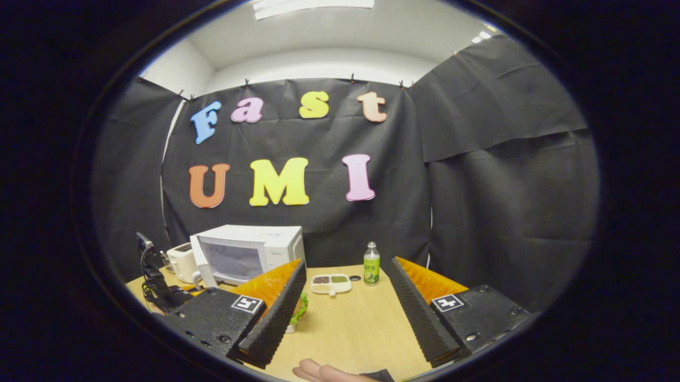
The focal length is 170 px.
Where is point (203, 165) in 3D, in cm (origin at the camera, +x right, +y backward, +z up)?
(-86.1, -78.1, 20.4)

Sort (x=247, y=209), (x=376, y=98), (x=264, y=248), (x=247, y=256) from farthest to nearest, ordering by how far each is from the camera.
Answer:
(x=376, y=98) > (x=247, y=209) > (x=247, y=256) > (x=264, y=248)

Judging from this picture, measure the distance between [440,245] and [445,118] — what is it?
83.6 centimetres

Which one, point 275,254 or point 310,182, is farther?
point 310,182

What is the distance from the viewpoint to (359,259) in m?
0.932

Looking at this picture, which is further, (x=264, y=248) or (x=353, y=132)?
(x=353, y=132)

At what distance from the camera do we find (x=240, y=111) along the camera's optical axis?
86.7 centimetres

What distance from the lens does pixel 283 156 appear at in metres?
0.933

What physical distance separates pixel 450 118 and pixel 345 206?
2.758 feet

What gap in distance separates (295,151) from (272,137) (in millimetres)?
191

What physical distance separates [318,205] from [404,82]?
1365mm

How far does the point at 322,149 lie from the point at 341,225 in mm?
507

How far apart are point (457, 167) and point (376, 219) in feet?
1.857

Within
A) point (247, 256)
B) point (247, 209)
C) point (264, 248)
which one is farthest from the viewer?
point (247, 209)

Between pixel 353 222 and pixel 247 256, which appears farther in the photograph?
pixel 353 222

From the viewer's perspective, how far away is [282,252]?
0.489 metres

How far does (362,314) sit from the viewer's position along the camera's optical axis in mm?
396

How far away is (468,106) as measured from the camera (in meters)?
0.573

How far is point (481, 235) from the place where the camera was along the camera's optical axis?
0.554 metres

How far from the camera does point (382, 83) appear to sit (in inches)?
41.44

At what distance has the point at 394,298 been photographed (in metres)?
0.467

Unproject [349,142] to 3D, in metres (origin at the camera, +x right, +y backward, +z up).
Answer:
(0.046, -0.979, 0.352)

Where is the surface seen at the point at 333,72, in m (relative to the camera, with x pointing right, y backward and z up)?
(-0.074, -1.074, 1.157)
